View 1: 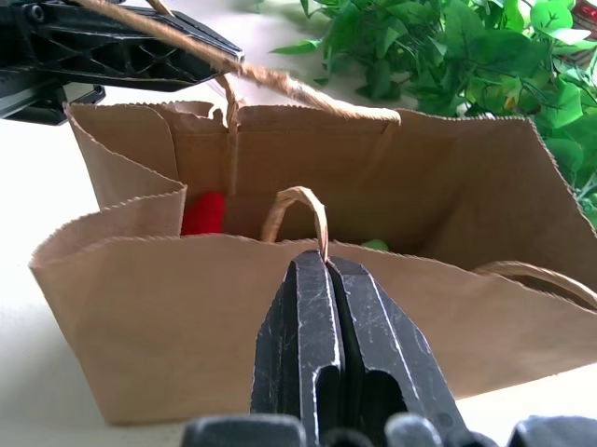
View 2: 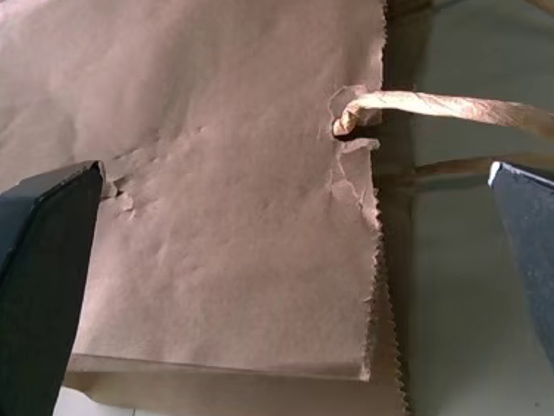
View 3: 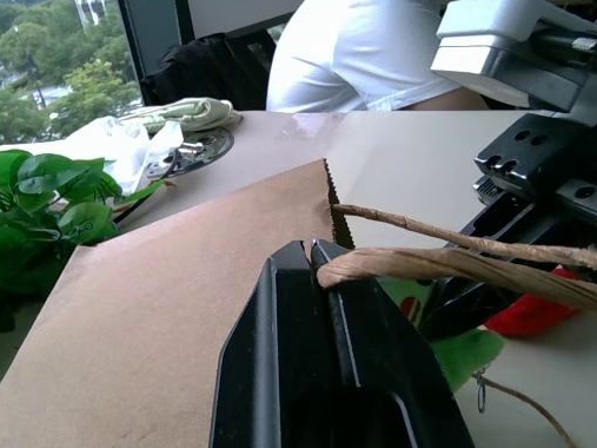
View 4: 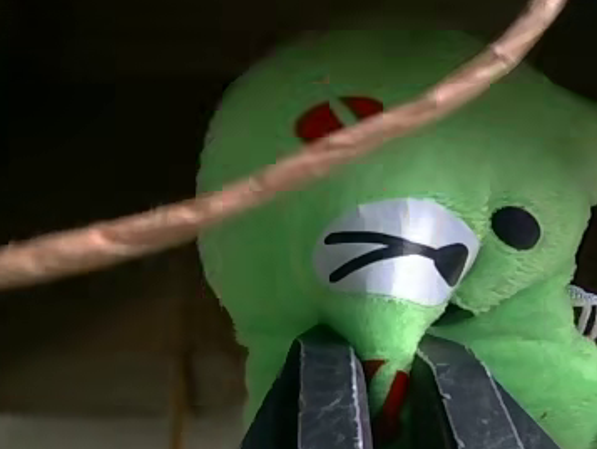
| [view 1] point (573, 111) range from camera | 36.7 cm |
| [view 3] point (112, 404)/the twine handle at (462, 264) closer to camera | The twine handle at (462, 264) |
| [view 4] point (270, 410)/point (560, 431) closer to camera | Point (270, 410) |
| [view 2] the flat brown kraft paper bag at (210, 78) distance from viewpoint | 16.8 cm |
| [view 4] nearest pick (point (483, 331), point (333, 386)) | Point (333, 386) |
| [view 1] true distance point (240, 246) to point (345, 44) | 45.1 cm |
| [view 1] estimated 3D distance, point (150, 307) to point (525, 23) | 49.5 cm |
